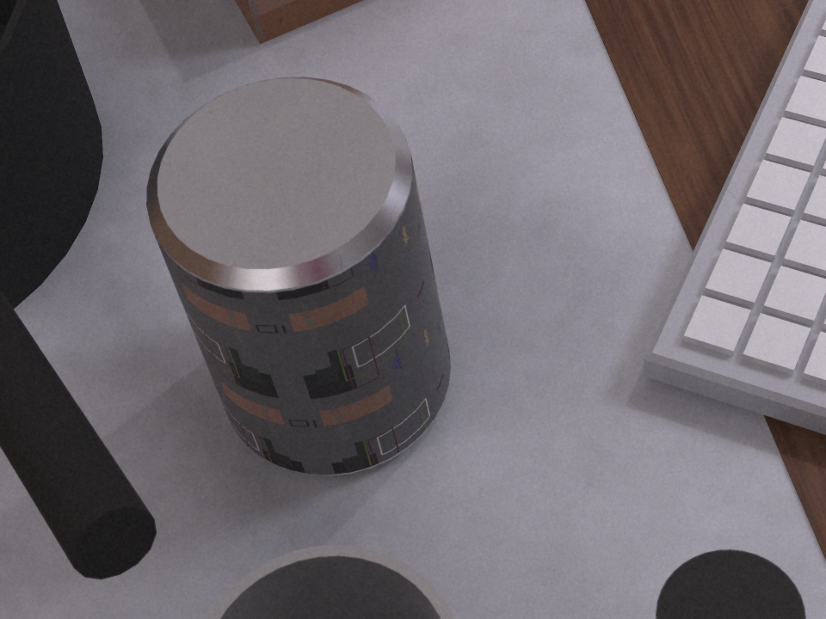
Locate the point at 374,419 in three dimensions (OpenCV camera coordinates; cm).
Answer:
(-1.1, 3.3, 54.5)

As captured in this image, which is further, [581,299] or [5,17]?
[5,17]

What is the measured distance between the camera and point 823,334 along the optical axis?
55.7 cm

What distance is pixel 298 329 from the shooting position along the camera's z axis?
0.50 metres

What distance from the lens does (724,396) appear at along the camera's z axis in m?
0.56

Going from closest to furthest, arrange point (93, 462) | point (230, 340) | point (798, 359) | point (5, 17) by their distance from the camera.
point (93, 462) < point (230, 340) < point (798, 359) < point (5, 17)

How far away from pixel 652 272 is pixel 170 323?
160 mm

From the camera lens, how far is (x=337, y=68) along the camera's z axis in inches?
26.17

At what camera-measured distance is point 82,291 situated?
622mm

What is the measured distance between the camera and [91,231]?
636 millimetres

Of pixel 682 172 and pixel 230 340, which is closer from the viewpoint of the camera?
pixel 230 340

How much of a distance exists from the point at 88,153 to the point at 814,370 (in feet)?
0.85

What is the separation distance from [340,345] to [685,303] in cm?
12.4

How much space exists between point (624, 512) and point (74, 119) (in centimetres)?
22.8

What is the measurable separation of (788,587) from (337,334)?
17.1cm

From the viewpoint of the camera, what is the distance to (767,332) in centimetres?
56.0

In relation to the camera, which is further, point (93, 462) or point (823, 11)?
point (823, 11)

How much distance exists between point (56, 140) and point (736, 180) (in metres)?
0.22

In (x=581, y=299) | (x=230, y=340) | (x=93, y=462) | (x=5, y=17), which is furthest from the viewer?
(x=5, y=17)

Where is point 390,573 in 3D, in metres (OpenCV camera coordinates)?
(-0.006, 0.064, 0.442)

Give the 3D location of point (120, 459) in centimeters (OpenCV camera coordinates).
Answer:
(-9.3, 4.8, 58.3)

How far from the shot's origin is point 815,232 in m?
0.58

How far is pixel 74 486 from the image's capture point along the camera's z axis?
436 millimetres
